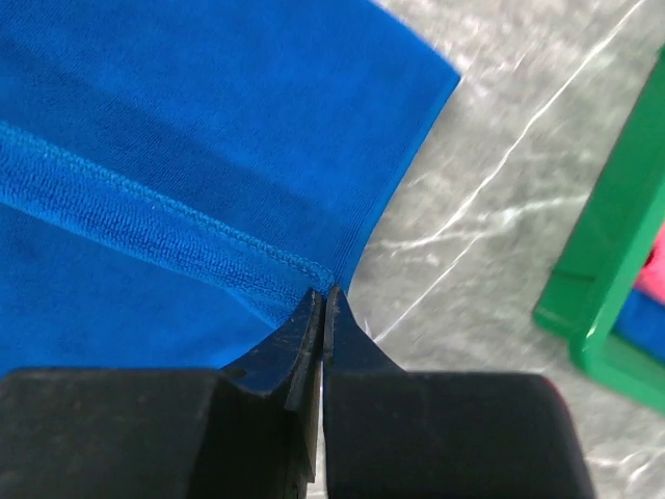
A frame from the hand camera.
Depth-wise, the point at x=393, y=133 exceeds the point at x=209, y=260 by eight centimetres.
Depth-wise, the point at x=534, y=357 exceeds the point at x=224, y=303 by six centimetres.
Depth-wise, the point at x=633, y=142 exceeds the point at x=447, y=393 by twenty-one centimetres.
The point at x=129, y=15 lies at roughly nineteen centimetres from the camera.
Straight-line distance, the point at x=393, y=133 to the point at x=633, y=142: fifteen centimetres.
